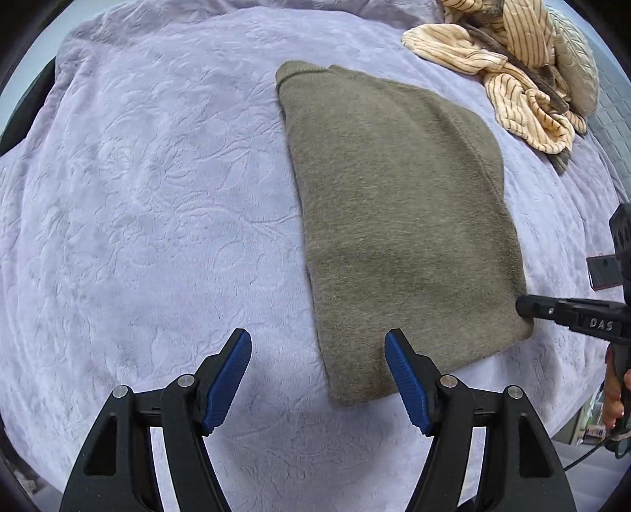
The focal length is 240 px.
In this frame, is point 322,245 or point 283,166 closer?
point 322,245

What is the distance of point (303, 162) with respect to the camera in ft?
0.62

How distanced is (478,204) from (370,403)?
0.710 ft

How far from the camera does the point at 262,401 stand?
0.17 m

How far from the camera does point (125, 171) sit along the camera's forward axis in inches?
7.55

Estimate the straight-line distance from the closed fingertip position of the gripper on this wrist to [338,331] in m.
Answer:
0.04

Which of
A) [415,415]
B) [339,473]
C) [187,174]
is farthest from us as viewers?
[187,174]

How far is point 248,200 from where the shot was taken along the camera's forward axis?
0.21 m

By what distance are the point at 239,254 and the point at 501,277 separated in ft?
0.83

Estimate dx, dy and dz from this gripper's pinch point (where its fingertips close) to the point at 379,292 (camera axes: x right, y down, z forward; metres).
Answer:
(0.045, -0.019, 0.039)

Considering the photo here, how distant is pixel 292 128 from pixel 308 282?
0.472ft

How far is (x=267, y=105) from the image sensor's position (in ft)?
0.75

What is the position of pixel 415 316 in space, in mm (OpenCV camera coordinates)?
(75, 35, 172)

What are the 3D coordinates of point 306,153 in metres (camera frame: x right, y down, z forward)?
(-0.009, -0.099, 0.189)

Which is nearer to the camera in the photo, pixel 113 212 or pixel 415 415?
pixel 415 415

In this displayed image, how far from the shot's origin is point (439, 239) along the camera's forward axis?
0.18 meters

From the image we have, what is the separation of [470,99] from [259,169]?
17.21 inches

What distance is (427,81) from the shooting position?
0.993ft

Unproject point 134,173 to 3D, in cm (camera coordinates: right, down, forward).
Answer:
(-19.8, -10.5, 19.3)

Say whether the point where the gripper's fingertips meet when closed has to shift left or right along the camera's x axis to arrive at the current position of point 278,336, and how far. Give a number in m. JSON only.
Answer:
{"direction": "left", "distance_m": 0.030}

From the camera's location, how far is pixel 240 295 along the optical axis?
0.630 feet

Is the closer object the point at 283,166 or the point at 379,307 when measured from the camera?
the point at 379,307

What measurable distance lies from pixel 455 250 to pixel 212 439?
0.868 feet

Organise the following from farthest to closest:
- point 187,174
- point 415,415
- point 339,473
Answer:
point 187,174 → point 339,473 → point 415,415

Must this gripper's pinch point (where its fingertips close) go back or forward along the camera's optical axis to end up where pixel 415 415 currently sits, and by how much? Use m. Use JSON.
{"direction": "back", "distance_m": 0.057}

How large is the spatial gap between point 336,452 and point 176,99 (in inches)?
16.68

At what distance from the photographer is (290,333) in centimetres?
18.9
